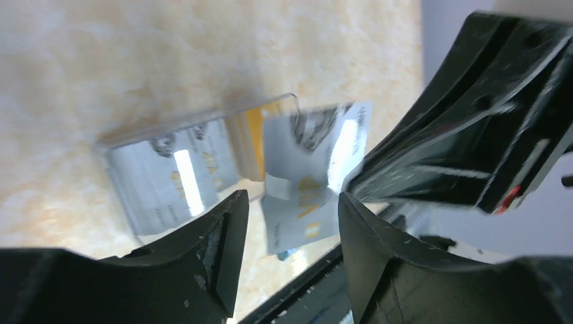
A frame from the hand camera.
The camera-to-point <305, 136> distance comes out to 13.9 centimeters.
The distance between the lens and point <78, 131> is 24.2 centimeters.
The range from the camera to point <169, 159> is 26.2 centimeters.
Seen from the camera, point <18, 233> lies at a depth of 22.2 centimeters.
